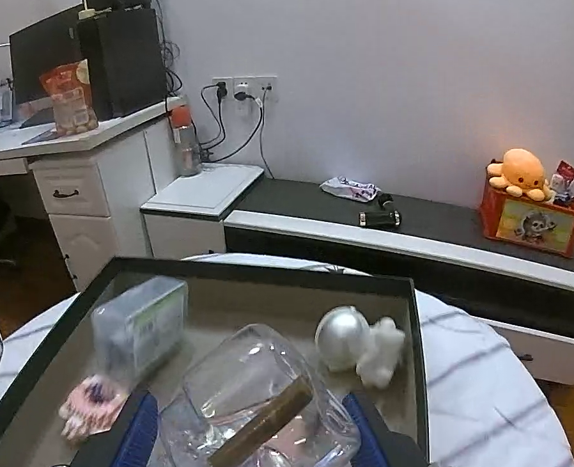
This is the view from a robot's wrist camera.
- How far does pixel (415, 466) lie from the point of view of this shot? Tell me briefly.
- About 7.4 cm from the camera.
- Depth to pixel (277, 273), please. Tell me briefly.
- I'd say 33.5 cm.
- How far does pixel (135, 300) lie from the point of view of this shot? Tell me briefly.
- Maybe 27.9 cm.
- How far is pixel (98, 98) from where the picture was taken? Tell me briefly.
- Maybe 112.2 cm.
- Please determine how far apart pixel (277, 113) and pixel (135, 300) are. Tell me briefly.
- Approximately 119.2 cm.
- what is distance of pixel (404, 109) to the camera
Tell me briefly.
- Pixel (404, 109) sits about 122.6 cm away.
